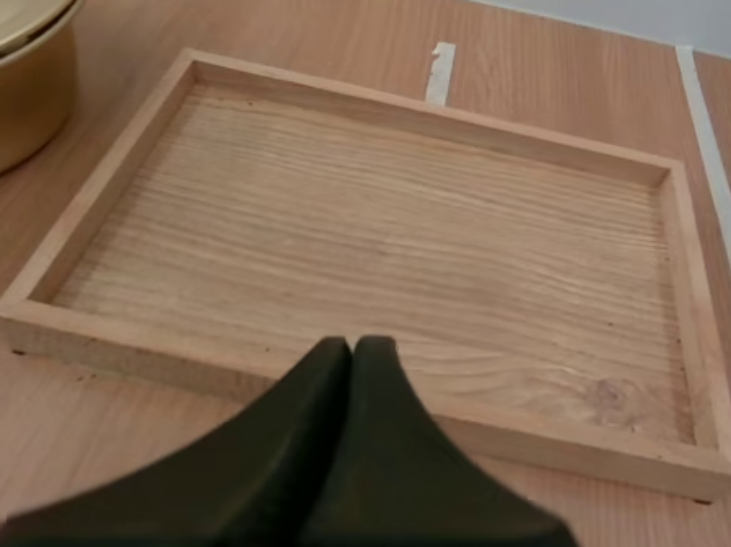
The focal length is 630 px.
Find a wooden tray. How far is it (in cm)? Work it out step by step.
Pixel: (269, 210)
Edges: (76, 193), (717, 336)
Apparent size = sqrt((717 - 76)^2 + (336 - 193)^2) = 657 px
Actual size: about 26.3 cm
Distance from the camera = focal length * actual size / apparent size = 630 * 26.3 / 657 = 25.2 cm
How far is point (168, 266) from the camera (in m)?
0.25
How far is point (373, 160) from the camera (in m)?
0.31
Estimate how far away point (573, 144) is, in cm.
31.9
